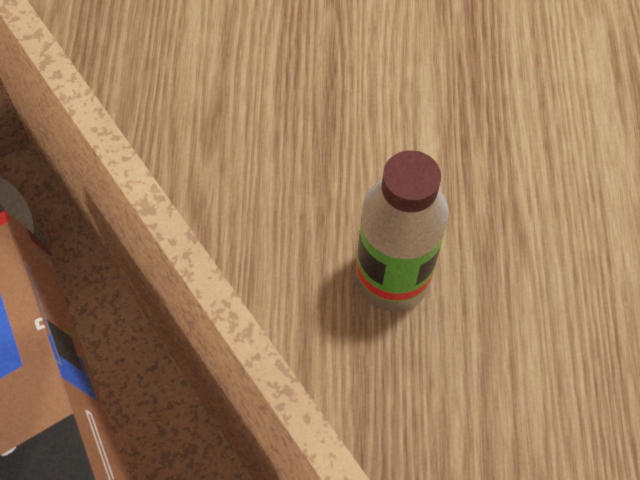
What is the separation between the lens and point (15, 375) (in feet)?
1.377

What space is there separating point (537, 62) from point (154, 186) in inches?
15.34

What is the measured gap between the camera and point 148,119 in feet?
2.169

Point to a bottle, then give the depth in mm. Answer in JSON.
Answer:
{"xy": [401, 232], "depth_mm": 515}

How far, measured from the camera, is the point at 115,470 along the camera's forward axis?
16.25 inches

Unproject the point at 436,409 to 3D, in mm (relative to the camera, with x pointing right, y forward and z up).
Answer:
(69, 571, -100)

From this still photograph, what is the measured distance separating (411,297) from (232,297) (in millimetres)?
239

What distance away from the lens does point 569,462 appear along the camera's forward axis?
0.557 meters

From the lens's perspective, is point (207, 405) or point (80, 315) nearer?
point (207, 405)

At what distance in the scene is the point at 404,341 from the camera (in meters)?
0.590

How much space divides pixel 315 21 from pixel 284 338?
0.246 metres

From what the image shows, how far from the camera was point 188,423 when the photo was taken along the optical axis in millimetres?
562

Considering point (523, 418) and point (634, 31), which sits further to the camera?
point (634, 31)

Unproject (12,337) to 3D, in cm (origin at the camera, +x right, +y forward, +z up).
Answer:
(-13.6, 43.0, -4.3)

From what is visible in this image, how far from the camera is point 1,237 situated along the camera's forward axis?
1.506 feet

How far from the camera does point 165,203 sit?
14.96 inches

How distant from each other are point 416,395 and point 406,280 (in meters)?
0.071

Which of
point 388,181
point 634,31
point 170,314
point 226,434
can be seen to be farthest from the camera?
point 634,31
